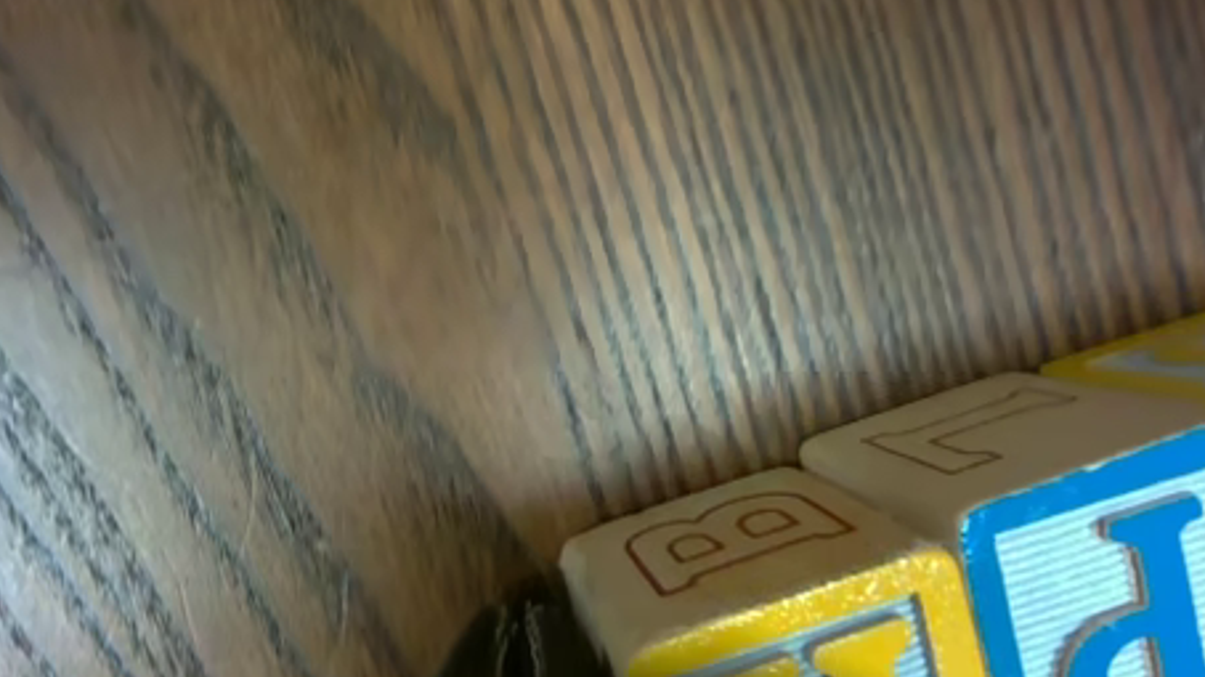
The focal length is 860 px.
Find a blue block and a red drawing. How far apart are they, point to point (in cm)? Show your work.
Blue block: at (1126, 561), depth ≈ 7.3 cm
Red drawing: at (763, 524), depth ≈ 8.4 cm
Gap across the image ≈ 2.8 cm
Depth gap = 8.4 − 7.3 = 1.1 cm
Distance = √(gap across the image² + depth gap²) = √(2.8² + 1.1²) = 3.0 cm
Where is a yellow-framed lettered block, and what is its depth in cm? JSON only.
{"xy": [773, 614], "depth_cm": 7.0}
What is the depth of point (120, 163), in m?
0.092
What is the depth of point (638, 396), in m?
0.099
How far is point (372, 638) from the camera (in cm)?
9.8
